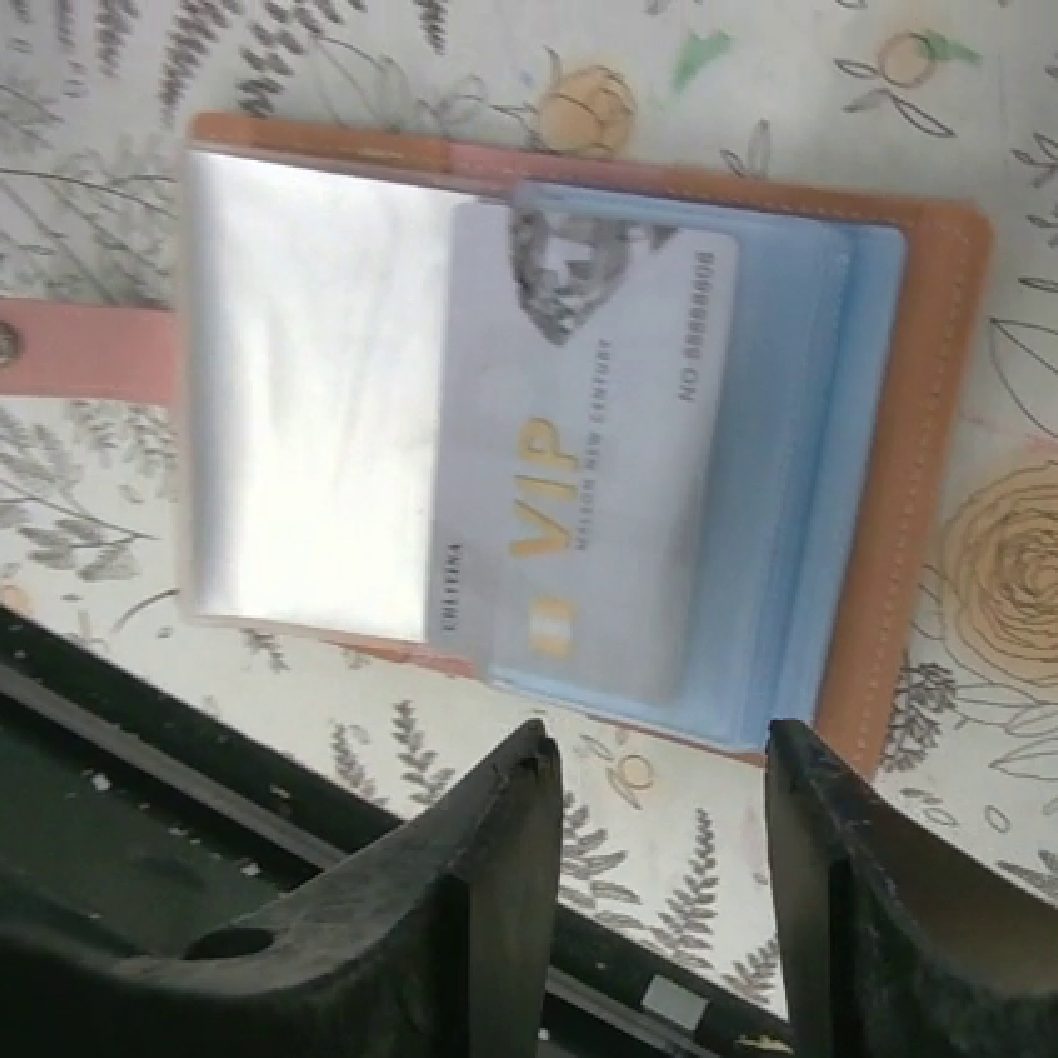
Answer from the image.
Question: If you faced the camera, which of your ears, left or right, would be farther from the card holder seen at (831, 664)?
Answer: right

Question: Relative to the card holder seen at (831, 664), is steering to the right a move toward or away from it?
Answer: toward

